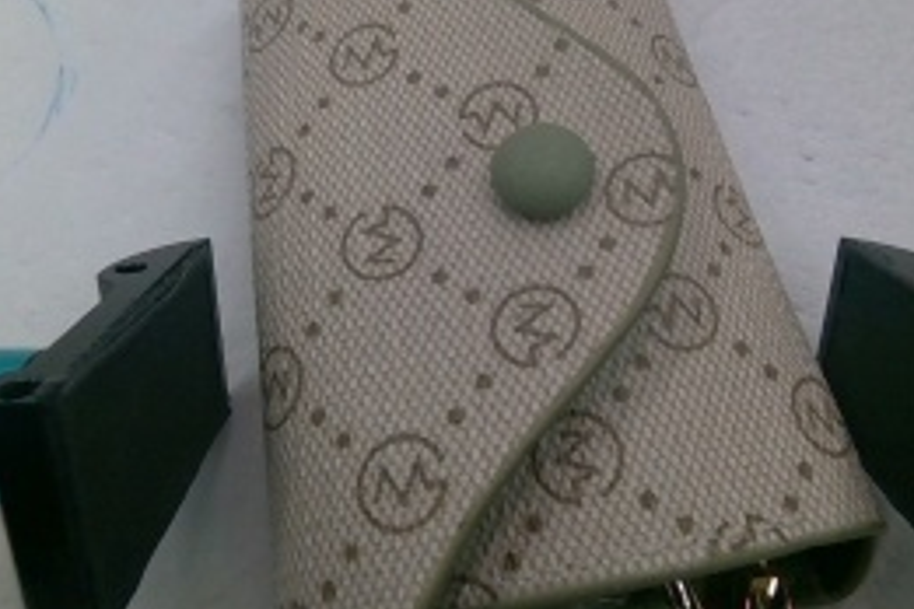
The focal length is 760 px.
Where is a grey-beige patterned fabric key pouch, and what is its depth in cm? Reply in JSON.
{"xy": [572, 488], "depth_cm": 6.7}
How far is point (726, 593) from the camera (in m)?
0.077
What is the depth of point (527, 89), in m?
0.080
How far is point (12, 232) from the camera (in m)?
0.110
